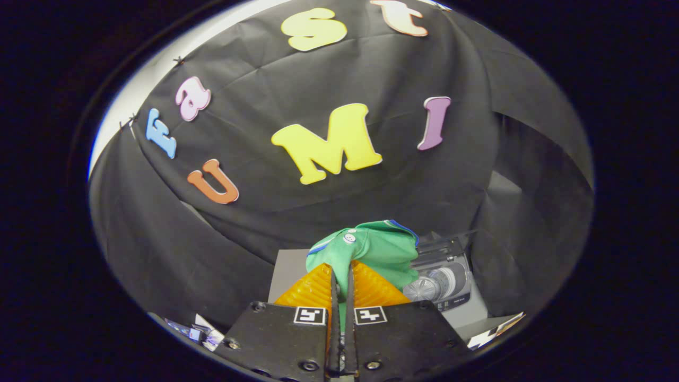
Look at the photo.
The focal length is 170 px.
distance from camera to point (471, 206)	827 mm
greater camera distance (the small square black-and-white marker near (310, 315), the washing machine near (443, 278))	The washing machine
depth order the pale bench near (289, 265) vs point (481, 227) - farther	Point (481, 227)
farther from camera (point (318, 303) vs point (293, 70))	Point (293, 70)
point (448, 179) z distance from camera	832 mm
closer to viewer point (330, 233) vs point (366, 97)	Point (366, 97)
